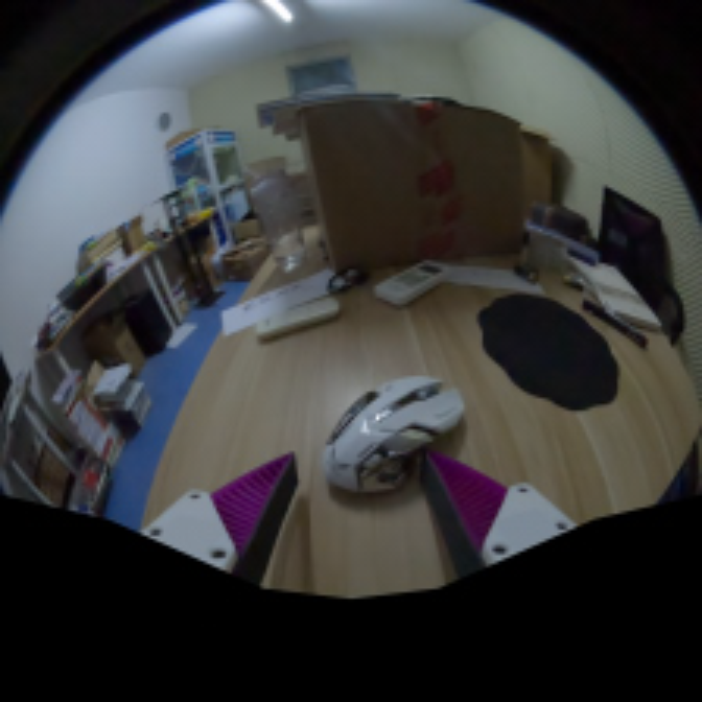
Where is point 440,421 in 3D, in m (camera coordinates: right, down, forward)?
(0.061, 0.049, 0.179)

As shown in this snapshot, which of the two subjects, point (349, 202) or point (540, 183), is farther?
point (540, 183)

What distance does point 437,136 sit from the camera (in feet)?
1.06

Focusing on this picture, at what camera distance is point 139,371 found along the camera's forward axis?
1.59 meters

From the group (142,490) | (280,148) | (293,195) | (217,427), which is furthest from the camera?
(280,148)

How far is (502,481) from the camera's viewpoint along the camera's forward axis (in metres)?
0.17

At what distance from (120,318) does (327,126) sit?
1987mm

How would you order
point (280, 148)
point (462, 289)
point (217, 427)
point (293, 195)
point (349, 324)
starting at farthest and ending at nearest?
point (280, 148), point (293, 195), point (462, 289), point (349, 324), point (217, 427)

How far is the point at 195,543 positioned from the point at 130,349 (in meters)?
2.14

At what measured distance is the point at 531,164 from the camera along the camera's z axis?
131.9 cm

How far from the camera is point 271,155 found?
9.213ft

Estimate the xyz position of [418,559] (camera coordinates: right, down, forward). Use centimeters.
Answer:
(4.4, 13.8, 13.6)

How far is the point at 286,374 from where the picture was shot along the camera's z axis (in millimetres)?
299

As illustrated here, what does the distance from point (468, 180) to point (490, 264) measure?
0.16 metres

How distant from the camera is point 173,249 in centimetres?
219.8

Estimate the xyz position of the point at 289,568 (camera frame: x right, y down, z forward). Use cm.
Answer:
(-4.3, 15.2, 14.0)

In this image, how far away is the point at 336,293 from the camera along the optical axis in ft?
1.40

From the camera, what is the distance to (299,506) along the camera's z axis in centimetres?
18.1

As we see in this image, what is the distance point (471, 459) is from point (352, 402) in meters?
0.12

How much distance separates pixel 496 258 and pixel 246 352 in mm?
481

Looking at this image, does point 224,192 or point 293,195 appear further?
point 224,192

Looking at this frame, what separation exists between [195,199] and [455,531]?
138.87 inches

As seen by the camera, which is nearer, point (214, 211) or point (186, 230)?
point (186, 230)
